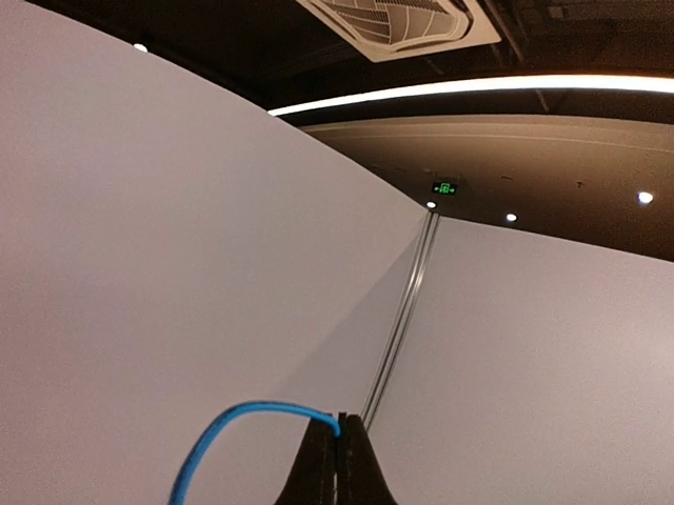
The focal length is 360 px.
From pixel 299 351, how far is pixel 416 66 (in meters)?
2.63

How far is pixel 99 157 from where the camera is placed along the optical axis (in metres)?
0.44

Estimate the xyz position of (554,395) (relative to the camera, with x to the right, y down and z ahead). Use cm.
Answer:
(48.7, 32.5, 64.3)

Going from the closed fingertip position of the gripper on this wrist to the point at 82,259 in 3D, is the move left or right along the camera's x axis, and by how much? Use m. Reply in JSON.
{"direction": "left", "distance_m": 0.369}

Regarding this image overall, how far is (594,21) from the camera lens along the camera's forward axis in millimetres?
1444

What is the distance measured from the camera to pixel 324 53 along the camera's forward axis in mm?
2744

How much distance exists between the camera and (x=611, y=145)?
6.335 feet

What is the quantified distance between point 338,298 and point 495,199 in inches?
126.81

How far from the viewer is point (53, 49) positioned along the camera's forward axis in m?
0.35

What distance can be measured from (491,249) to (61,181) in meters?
0.91

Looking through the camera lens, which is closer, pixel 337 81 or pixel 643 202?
pixel 643 202

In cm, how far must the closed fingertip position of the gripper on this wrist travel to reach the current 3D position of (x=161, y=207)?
51.1

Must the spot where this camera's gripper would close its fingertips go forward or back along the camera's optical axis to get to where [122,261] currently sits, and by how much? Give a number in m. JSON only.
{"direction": "forward", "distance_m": 0.390}

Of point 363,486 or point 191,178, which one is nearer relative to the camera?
point 363,486

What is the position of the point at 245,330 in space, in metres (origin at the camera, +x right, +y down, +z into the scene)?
(-0.165, 0.158, 0.653)

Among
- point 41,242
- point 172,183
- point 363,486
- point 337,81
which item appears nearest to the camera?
point 363,486

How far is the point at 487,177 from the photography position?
124.24 inches

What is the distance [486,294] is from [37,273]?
0.92 meters

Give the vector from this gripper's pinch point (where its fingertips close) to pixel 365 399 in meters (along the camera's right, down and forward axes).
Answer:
(0.091, 0.375, 0.853)

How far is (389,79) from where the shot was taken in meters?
2.82

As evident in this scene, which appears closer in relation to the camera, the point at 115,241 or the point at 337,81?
the point at 115,241

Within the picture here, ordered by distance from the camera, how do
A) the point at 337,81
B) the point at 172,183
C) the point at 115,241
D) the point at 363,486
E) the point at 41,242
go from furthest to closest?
1. the point at 337,81
2. the point at 172,183
3. the point at 115,241
4. the point at 41,242
5. the point at 363,486

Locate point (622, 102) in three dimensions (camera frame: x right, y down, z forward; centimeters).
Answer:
(193.8, -97.2, 172.6)

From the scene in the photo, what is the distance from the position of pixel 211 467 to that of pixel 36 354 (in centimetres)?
43.6

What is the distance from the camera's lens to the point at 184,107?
50.7 cm

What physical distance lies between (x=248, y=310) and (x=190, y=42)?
322.1 cm

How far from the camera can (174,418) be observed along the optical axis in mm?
574
